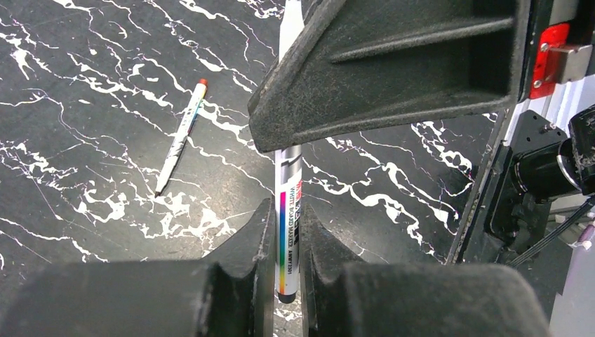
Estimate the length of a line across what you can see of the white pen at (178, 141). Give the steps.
Actual size ≈ 13.2 cm
Edge pixels: (157, 196), (204, 79)
Size in pixels = √((204 − 157)² + (196 − 79)²) = 126 px
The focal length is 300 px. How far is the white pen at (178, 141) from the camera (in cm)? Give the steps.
Distance from the camera = focal length × actual size ÷ size in pixels = 300 × 13.2 ÷ 126 = 31.4 cm
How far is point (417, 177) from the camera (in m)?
0.355
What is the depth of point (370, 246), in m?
0.318
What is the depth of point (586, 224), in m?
0.385
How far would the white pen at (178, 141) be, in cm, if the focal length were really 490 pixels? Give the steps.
Distance from the camera = focal length × actual size ÷ size in pixels = 490 × 13.2 ÷ 126 = 51.3 cm
